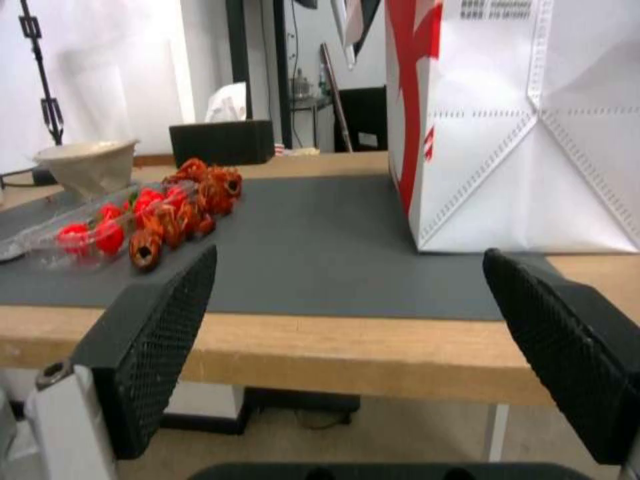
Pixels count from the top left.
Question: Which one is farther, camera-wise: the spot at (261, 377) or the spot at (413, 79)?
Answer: spot at (413, 79)

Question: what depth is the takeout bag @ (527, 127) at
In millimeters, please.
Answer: 276

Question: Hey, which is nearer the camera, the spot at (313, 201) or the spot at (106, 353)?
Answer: spot at (106, 353)

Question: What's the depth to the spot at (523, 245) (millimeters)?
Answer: 298

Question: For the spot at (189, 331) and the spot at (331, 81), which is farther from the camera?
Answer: spot at (331, 81)

